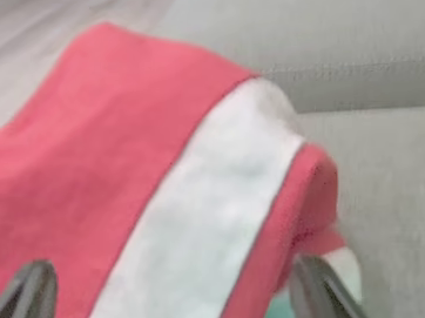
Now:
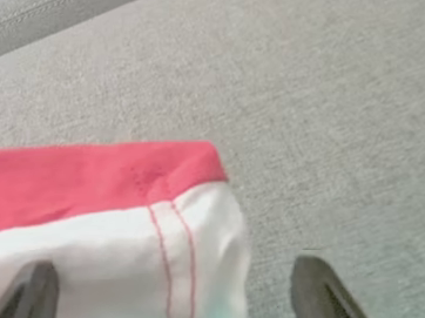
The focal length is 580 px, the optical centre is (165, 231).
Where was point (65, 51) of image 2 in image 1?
out of view
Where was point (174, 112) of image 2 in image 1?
out of view
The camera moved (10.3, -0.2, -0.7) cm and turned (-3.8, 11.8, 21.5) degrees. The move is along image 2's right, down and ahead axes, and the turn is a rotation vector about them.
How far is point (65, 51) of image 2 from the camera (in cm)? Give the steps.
In image 1: out of view, so can't triangulate
Depth: about 32.8 cm
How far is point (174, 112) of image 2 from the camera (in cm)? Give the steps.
In image 1: out of view, so can't triangulate
Depth: about 23.2 cm
